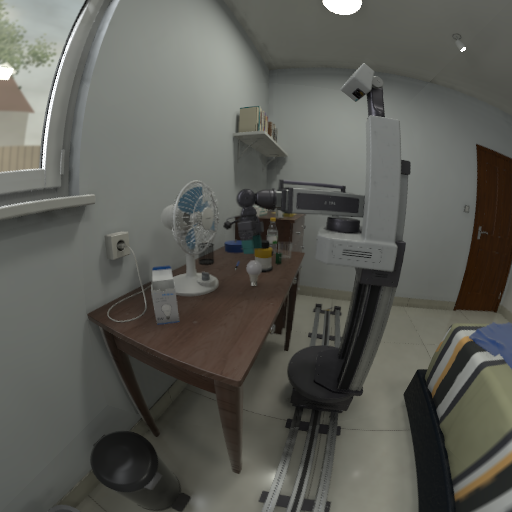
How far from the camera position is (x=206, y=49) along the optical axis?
0.88 meters

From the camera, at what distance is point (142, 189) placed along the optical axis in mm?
759

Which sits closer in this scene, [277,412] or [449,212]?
[277,412]

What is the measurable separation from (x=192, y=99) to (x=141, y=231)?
740 mm

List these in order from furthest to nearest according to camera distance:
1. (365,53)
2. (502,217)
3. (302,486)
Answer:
(502,217), (365,53), (302,486)

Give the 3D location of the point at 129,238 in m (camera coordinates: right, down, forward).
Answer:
(-0.476, -0.066, 0.734)

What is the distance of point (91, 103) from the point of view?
1.435 feet

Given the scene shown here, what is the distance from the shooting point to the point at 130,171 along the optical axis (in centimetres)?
68.1

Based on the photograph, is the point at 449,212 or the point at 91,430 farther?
the point at 449,212

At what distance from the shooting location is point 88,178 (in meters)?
0.52

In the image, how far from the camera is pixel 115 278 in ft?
2.24

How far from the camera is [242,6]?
0.89m

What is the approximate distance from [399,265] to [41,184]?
3.896 feet

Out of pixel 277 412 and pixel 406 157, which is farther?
pixel 406 157

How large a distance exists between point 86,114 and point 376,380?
2.00 meters

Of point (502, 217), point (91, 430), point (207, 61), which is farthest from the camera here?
point (502, 217)

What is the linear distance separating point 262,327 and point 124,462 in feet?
2.10

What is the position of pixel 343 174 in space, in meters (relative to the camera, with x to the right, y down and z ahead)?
(0.907, -0.845, 2.055)

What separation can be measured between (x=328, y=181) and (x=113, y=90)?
2.06 meters

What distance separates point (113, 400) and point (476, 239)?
11.234ft

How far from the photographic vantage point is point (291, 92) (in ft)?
6.46

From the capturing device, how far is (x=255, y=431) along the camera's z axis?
0.88 meters

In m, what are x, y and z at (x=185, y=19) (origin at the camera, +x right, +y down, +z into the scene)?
(-0.371, -1.245, 0.629)
